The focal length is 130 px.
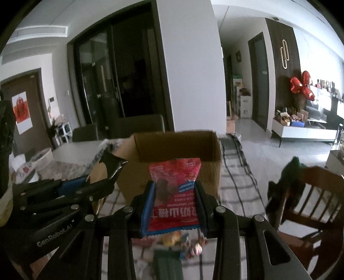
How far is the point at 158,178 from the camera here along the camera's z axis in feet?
0.412

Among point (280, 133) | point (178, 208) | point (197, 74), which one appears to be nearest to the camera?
point (178, 208)

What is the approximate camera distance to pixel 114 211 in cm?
31.2

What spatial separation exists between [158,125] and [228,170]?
499mm

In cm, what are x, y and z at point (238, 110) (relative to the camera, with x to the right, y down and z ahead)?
(173.2, -100.5, 316.1)

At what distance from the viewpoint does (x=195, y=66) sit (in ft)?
3.754

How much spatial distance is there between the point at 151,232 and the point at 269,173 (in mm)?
1672

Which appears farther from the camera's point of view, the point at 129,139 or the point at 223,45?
the point at 223,45

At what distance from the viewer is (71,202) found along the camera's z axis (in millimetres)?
72

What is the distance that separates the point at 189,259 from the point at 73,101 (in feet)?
7.601

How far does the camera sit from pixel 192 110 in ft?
4.537

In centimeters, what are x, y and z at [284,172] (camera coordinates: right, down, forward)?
(35.9, 7.9, 31.6)

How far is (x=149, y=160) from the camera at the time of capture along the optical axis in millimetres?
408

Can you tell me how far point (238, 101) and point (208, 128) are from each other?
7.702 feet

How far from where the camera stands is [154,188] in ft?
0.347

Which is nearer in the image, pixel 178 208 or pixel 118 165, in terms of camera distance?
pixel 178 208

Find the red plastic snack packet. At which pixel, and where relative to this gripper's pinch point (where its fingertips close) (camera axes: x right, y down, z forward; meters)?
[174,194], offset (-0.001, 0.002, -0.021)

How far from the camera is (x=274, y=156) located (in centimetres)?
151.7
